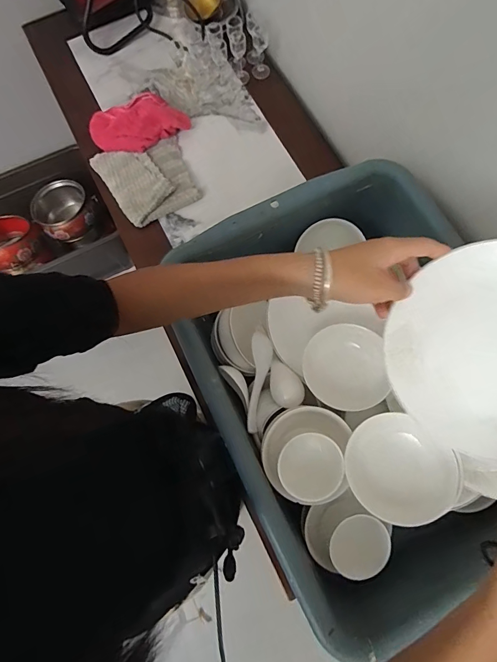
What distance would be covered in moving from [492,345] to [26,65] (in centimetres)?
116.9

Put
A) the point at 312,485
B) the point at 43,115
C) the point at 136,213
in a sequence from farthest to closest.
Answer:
the point at 43,115, the point at 136,213, the point at 312,485

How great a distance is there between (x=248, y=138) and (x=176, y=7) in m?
0.380

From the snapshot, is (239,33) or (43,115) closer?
(239,33)

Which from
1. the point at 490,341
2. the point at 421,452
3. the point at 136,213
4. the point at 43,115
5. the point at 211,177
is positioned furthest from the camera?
the point at 43,115

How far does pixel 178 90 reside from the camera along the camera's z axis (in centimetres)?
78.0

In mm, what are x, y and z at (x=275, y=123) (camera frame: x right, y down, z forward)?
(59, -455, 824)

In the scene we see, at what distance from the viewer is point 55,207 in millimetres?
1227

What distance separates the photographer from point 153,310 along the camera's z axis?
0.379m

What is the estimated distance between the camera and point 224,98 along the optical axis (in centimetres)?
76.3

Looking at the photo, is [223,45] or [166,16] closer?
[223,45]

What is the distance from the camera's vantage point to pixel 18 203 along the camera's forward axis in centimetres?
119.3

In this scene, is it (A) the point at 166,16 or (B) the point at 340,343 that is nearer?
(B) the point at 340,343

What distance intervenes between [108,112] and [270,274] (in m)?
0.610

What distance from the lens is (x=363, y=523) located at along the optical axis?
44.5cm

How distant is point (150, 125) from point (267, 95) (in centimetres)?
26.3

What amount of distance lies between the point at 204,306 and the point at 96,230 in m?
1.056

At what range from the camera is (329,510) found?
0.492m

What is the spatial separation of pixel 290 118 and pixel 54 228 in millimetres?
743

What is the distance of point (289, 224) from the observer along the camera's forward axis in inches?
21.10

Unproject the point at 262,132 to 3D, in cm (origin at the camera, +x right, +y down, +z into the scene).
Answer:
(2.8, -38.9, 73.8)

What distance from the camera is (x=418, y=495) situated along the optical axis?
0.394 meters

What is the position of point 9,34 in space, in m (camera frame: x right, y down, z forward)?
(-0.540, -0.672, 0.852)
